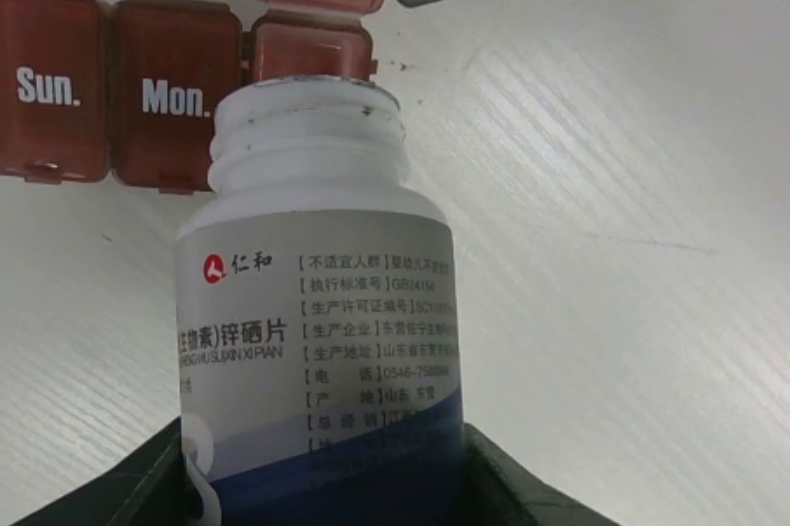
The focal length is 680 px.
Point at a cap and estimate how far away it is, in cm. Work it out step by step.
Location: (175, 47)
Opposite edges: (173, 190), (178, 1)
Size in pixels = √((178 - 173)² + (190 - 1)²) = 189 px
Physical size ≈ 3.9 cm
Distance = focal length · physical size / size in pixels = 680 · 3.9 / 189 = 14.0 cm
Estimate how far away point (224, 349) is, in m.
0.104
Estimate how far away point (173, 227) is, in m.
0.178
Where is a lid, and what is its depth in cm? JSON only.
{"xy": [35, 46], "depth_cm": 14.0}
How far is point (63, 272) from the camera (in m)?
0.178
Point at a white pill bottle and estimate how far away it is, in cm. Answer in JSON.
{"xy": [321, 404], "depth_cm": 9.9}
